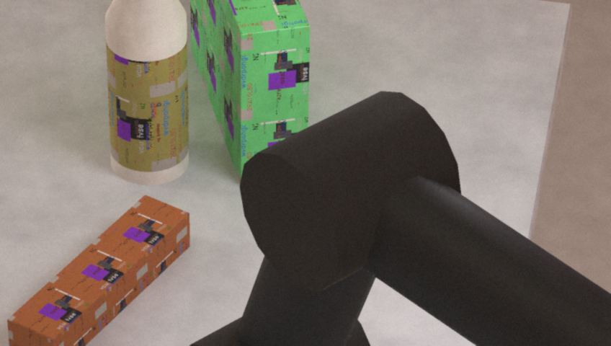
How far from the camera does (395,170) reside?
1.59 m

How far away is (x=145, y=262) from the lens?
6.756 ft

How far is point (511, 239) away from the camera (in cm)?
158.4

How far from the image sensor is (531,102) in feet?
7.53

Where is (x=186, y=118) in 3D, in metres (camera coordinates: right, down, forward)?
(-0.105, -0.048, 2.175)

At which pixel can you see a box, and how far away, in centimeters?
(253, 70), 211.5 centimeters

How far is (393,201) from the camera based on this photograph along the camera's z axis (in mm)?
1588

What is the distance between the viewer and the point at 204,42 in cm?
227.2

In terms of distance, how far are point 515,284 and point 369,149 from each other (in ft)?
0.42

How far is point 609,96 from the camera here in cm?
334.5

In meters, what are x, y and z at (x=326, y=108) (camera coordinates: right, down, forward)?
(0.020, -0.059, 2.284)

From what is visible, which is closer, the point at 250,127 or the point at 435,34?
the point at 250,127

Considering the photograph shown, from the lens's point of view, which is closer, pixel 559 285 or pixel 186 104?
pixel 559 285

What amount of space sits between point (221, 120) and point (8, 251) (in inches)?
9.76

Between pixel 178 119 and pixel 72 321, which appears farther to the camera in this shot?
pixel 178 119

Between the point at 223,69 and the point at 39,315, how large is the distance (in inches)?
12.71

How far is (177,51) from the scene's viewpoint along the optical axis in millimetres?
2117

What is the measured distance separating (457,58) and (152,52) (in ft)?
1.22
